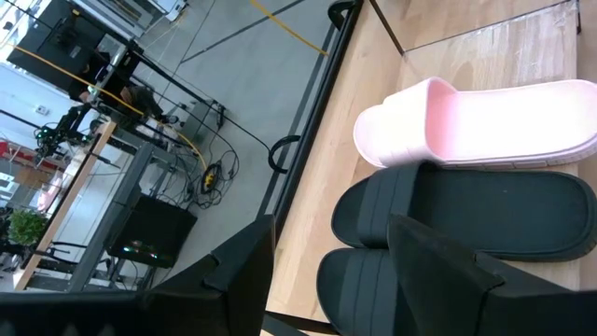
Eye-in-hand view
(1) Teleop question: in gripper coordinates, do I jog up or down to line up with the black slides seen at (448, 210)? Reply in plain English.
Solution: For pointing at the black slides seen at (448, 210), the required vertical shift in the gripper's frame is down.
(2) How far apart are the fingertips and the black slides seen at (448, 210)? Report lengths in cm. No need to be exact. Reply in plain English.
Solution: Around 22 cm to the black slides seen at (448, 210).
